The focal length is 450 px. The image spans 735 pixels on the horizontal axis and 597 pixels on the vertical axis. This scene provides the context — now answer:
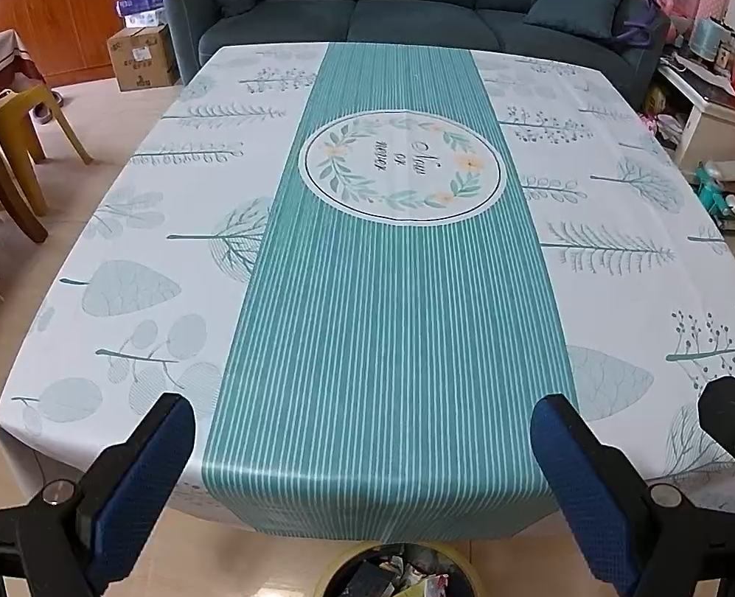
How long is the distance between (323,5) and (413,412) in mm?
1923

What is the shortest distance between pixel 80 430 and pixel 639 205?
51.6 cm

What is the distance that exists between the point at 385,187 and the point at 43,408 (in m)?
0.329

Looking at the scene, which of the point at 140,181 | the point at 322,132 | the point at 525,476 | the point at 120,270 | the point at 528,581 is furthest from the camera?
the point at 528,581

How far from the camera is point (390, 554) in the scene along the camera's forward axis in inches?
26.35

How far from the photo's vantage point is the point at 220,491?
238mm

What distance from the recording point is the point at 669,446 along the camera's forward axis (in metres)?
0.240

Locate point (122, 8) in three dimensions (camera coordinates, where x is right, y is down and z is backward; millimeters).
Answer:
(-1249, -1464, -1710)

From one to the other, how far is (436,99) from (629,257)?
301mm

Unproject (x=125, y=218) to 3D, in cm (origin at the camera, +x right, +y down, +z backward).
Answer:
(-21.7, -7.0, -36.3)

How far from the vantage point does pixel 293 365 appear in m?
0.279

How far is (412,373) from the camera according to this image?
0.912 feet

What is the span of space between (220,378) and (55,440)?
12.5 centimetres

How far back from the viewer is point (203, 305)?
30.5 cm

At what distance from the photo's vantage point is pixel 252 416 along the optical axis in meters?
0.256

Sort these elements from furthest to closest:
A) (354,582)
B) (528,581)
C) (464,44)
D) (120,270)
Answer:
(464,44) → (528,581) → (354,582) → (120,270)

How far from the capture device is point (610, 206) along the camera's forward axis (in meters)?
0.391

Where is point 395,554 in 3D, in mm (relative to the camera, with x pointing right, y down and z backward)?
(49, 430, -674)

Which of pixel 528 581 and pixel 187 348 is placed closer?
pixel 187 348

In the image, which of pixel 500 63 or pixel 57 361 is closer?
pixel 57 361

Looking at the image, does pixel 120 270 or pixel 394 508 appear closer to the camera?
pixel 394 508

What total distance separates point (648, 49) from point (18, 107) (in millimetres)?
2333

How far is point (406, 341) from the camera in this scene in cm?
29.2
